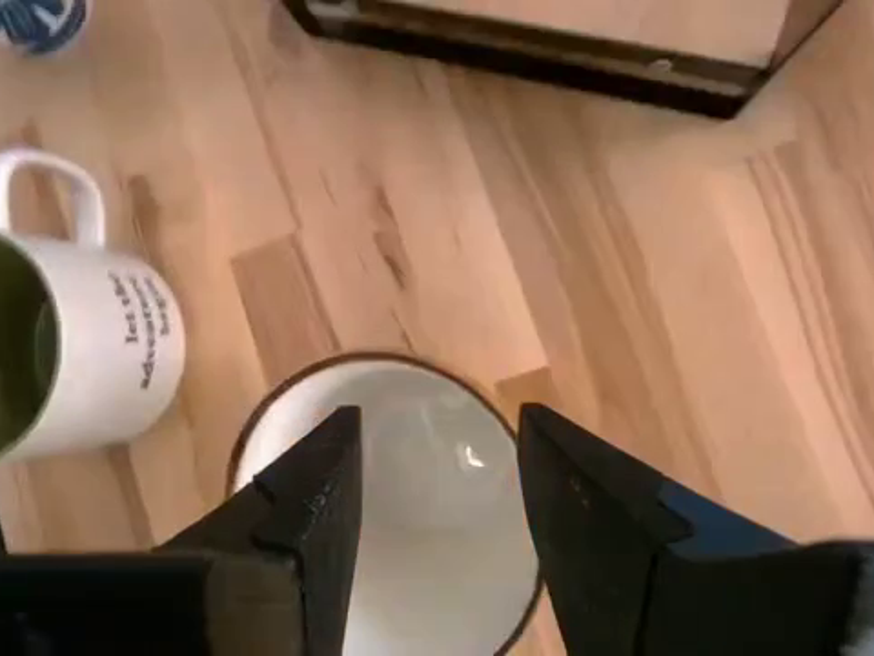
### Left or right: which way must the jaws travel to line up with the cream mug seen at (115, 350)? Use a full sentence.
From the hand's current position, the cream mug seen at (115, 350) is to the left.

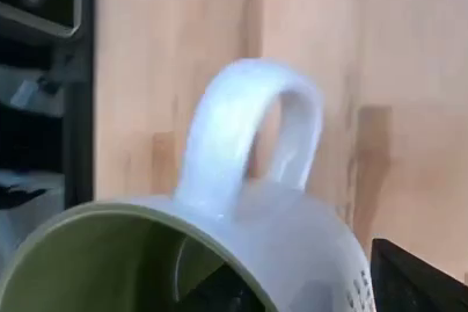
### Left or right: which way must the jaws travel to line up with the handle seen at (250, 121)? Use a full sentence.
From the hand's current position, the handle seen at (250, 121) is to the left.

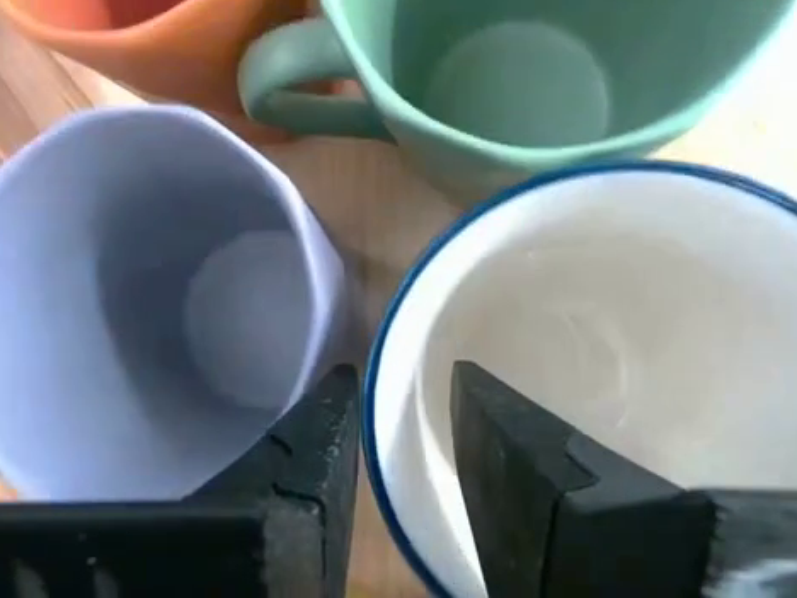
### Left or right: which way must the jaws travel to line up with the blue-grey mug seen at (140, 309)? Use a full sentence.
From the hand's current position, the blue-grey mug seen at (140, 309) is to the left.

